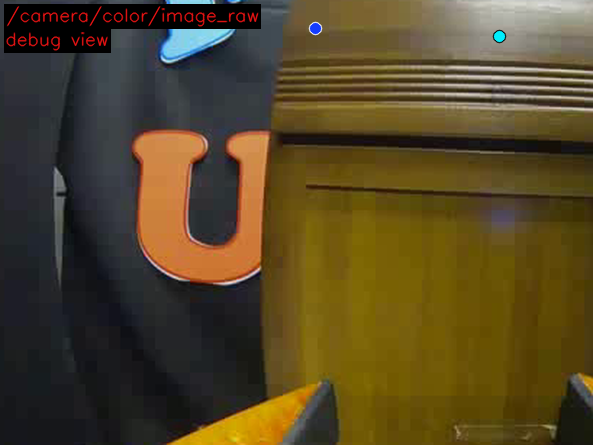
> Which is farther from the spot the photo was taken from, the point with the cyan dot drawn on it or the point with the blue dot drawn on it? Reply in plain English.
Looks like the point with the blue dot drawn on it.
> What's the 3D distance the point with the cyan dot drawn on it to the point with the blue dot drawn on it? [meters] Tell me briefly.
Looks like 0.138 meters.
